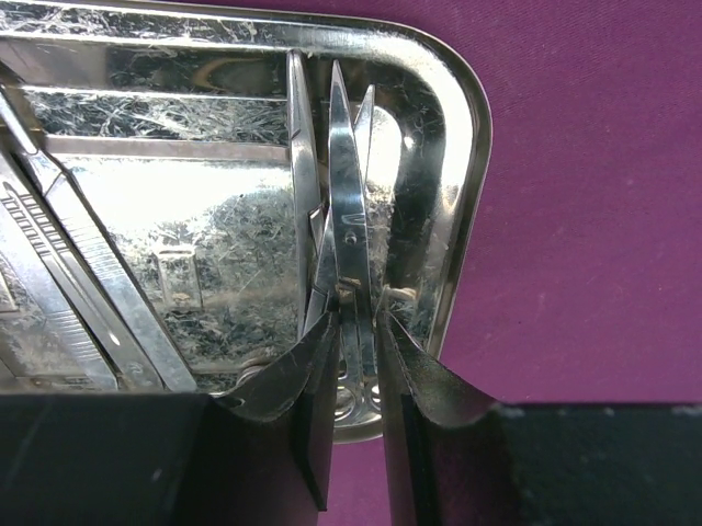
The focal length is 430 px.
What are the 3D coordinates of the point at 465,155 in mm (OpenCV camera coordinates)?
(32, -35, 132)

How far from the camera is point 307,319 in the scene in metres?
0.157

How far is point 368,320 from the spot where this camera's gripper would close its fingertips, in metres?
0.007

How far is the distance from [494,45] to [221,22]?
0.072m

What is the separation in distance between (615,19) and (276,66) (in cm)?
9.3

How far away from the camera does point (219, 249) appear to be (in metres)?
0.141

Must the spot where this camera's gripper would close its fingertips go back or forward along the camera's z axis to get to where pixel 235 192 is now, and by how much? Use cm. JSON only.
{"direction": "back", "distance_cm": 1.8}

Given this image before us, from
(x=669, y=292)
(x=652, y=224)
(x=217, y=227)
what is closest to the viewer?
(x=217, y=227)

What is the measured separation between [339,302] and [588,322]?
0.362ft

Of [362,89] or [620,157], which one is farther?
[620,157]

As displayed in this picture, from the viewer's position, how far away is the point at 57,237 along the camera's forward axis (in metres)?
0.131

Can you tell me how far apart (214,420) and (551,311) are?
169 millimetres

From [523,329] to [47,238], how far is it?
0.573 ft

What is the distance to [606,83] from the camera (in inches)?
4.97

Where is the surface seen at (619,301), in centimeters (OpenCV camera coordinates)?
(10.8, 1.3, 17.8)

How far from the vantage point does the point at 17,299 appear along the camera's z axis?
0.464 ft

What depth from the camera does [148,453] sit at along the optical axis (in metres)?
0.031

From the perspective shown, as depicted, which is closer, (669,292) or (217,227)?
(217,227)

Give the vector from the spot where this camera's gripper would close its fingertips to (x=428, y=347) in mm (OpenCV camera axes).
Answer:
(29, 14, 27)

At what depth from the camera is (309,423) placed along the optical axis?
6.5 centimetres

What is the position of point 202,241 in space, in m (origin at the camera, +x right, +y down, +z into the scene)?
(-0.051, -0.009, 0.139)

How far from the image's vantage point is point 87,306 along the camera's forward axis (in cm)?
14.6

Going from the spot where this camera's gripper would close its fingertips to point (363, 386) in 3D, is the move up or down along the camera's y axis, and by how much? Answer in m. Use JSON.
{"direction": "down", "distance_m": 0.031}

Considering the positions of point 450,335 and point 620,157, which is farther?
point 450,335

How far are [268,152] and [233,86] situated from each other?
0.065ft

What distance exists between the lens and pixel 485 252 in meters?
0.155

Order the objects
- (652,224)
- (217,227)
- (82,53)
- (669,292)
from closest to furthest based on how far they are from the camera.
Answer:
(82,53) → (217,227) → (652,224) → (669,292)
